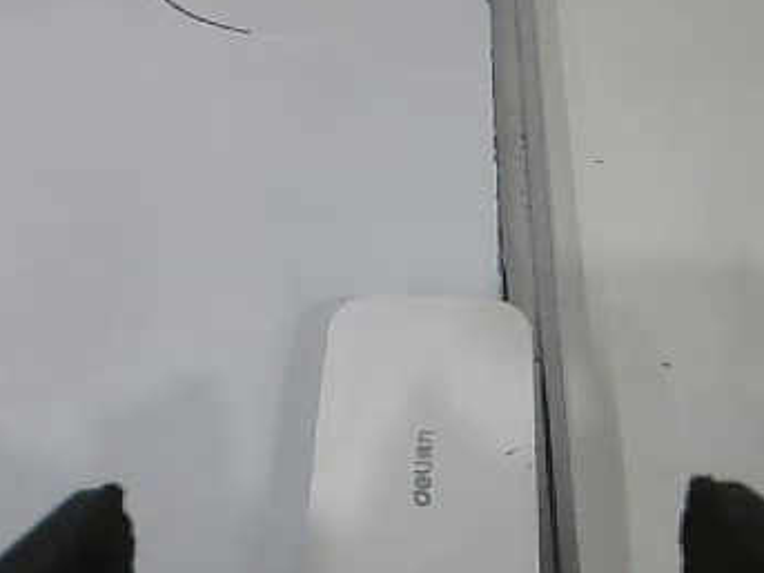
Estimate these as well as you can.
[request] Point to the eraser. Answer None if you can't see it.
[reply] (419, 522)
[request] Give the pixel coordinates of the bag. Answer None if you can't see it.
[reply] None
